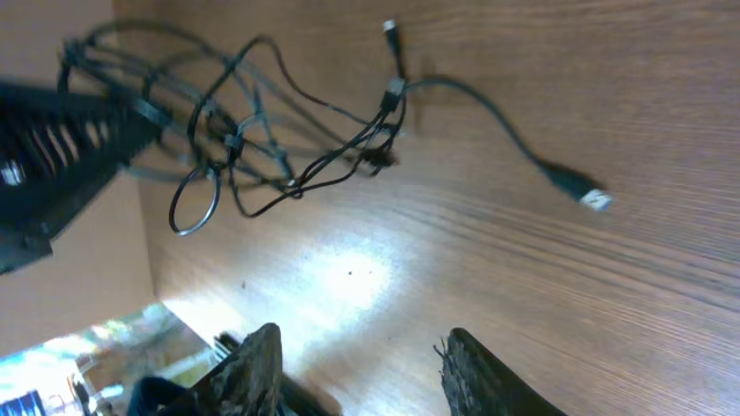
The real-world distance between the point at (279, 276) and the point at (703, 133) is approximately 48 cm.
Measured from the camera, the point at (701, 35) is 21 cm away.
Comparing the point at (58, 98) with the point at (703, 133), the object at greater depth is the point at (703, 133).
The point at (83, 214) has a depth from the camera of 81 cm.
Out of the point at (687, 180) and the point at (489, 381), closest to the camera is the point at (489, 381).
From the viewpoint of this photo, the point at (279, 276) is 55 cm away.
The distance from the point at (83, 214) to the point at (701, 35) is 101 cm.
